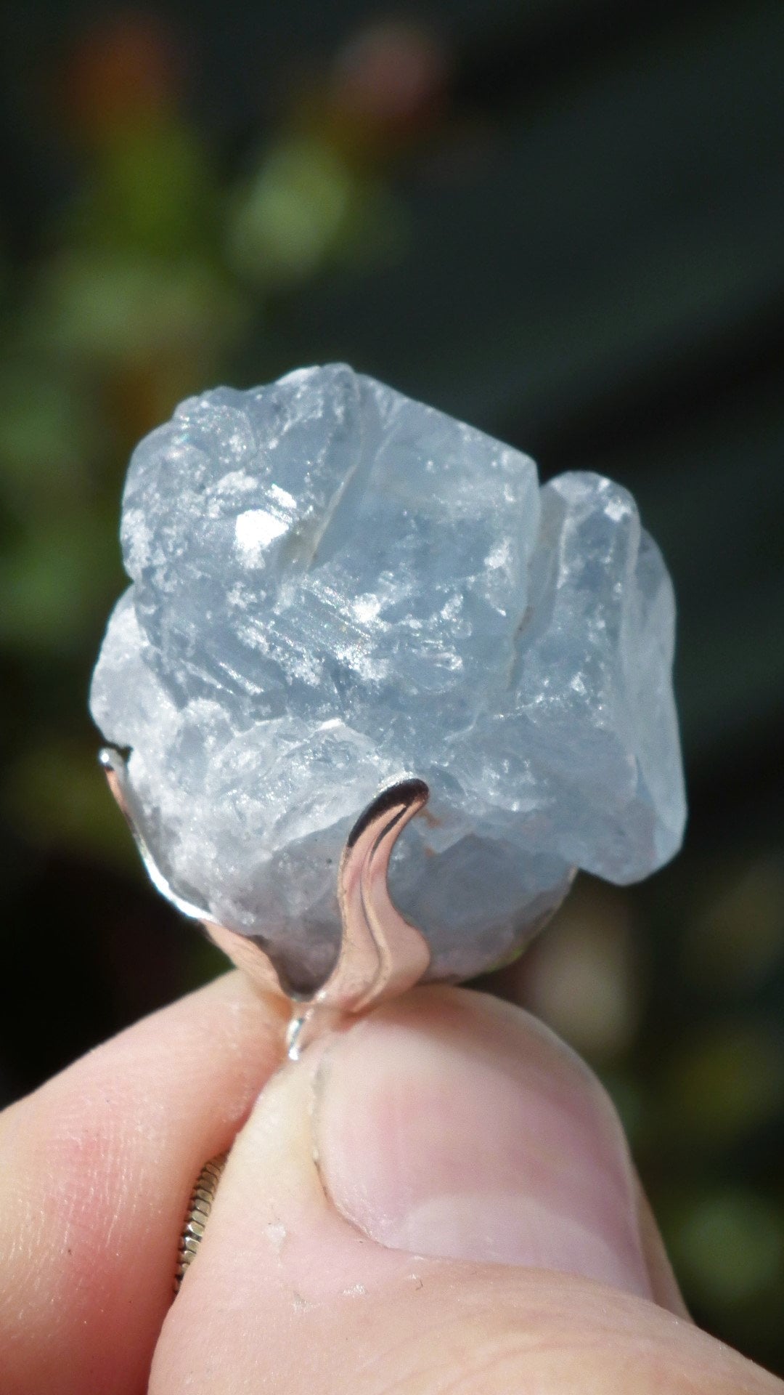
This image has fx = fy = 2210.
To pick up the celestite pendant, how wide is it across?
0.9 in
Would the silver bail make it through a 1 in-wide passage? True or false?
true
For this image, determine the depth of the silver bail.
3.4 in
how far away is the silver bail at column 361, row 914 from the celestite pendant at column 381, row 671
0.4 in
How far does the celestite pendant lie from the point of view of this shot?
3.4 in
